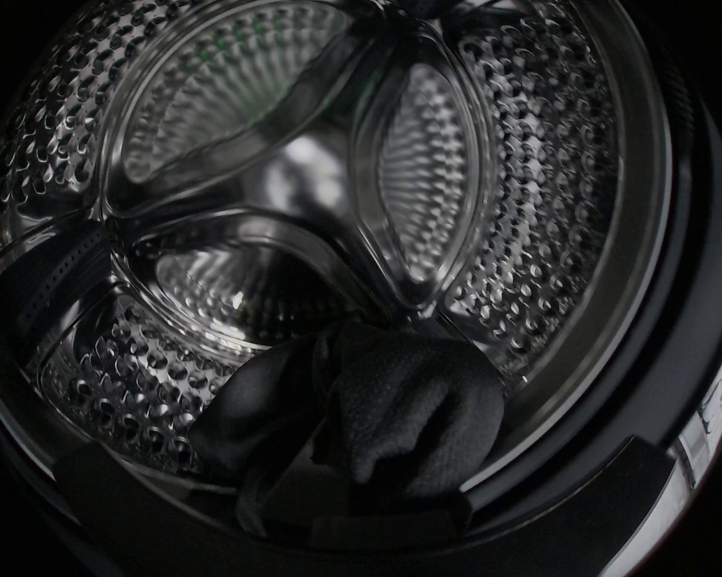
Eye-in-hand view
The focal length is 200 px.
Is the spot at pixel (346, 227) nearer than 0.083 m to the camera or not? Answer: nope
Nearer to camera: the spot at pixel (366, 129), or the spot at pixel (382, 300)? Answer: The closer one is the spot at pixel (366, 129).
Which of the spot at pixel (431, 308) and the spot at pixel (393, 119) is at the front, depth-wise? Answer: The nearer one is the spot at pixel (393, 119).
